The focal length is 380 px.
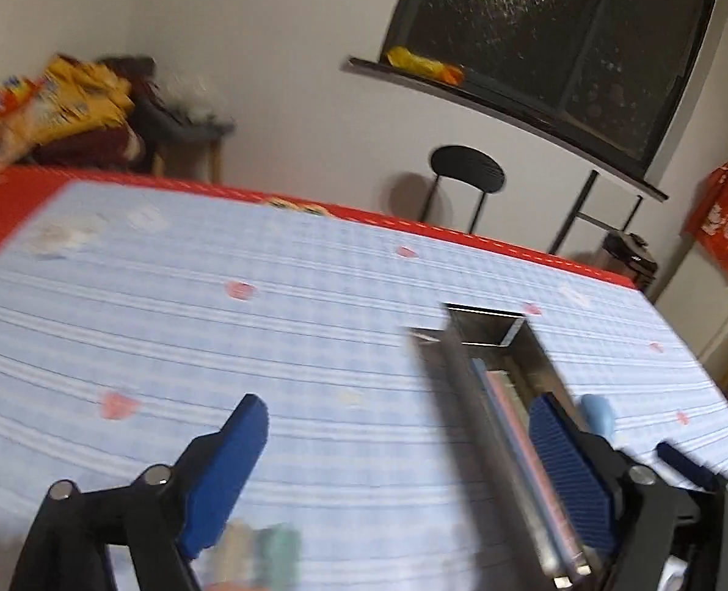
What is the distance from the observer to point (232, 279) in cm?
35.0

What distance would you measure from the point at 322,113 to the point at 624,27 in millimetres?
1328

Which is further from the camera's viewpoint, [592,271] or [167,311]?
[592,271]

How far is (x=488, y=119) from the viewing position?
45.23 inches

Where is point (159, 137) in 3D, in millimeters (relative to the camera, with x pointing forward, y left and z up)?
(766, 510, 382)

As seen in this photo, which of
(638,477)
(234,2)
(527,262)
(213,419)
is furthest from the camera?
(234,2)

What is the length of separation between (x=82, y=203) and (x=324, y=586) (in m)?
0.495

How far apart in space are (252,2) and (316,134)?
1.660ft

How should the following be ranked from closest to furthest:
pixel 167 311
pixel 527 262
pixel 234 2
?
1. pixel 167 311
2. pixel 527 262
3. pixel 234 2

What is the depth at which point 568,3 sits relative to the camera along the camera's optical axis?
0.952 m

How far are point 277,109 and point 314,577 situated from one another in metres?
1.195

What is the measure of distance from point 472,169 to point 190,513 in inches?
45.22

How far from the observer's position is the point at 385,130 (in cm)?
115.5

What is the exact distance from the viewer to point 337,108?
3.592ft

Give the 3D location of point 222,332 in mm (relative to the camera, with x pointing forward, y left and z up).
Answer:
(294, 117, -30)

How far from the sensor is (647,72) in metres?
1.112

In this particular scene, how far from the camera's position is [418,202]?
1.327 metres

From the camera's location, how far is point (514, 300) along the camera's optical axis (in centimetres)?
46.3

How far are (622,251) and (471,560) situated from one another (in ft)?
4.512

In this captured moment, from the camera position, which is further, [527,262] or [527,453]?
[527,262]

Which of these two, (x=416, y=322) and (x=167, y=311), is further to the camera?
(x=416, y=322)

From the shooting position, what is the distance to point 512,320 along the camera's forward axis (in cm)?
35.7

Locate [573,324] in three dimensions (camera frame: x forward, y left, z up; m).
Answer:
(0.457, -0.285, -0.039)
